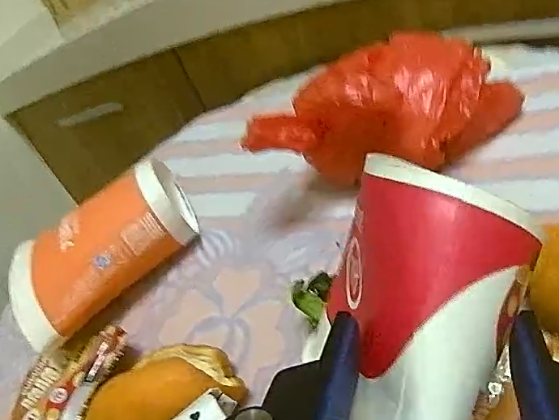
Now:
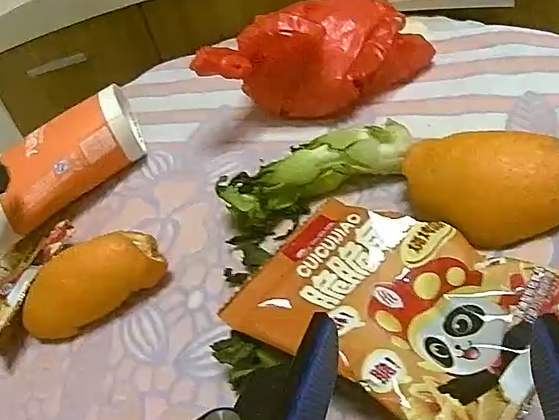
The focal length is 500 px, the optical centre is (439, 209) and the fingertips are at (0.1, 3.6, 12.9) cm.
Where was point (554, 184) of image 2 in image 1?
out of view
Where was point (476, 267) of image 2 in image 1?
out of view
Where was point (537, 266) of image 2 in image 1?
out of view
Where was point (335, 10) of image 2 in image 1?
[407, 60]
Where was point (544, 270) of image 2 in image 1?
out of view
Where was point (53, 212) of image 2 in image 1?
[99, 309]
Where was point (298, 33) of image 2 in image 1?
[370, 101]
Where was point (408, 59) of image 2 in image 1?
[497, 111]
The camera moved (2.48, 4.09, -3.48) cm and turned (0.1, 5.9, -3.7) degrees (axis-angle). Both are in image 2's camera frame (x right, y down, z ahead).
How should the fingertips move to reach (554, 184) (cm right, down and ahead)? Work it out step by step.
In image 1: out of view, so can't triangulate
Estimated depth ≈ 19.2 cm
Right of the camera = (x - centre x) × depth / focal length = (554 - 439) × 19.2 / 500 = 4.4 cm
Down from the camera = (y - centre y) × depth / focal length = (184 - 209) × 19.2 / 500 = -1.0 cm
Offset = (right, down, depth) - fingertips = (4.4, -1.0, 19.2) - (0.1, 3.6, 12.9) = (4.3, -4.6, 6.3) cm
If I closed now, would that point be between the fingertips? no
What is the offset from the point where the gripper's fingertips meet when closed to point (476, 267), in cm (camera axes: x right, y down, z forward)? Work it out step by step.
In image 1: out of view, so can't triangulate
Estimated depth ≈ 18.7 cm
Right of the camera = (x - centre x) × depth / focal length = (476 - 439) × 18.7 / 500 = 1.4 cm
Down from the camera = (y - centre y) × depth / focal length = (267 - 209) × 18.7 / 500 = 2.2 cm
Offset = (right, down, depth) - fingertips = (1.4, 2.2, 18.7) - (0.1, 3.6, 12.9) = (1.3, -1.4, 5.8) cm
If I closed now, would that point be between the fingertips? no
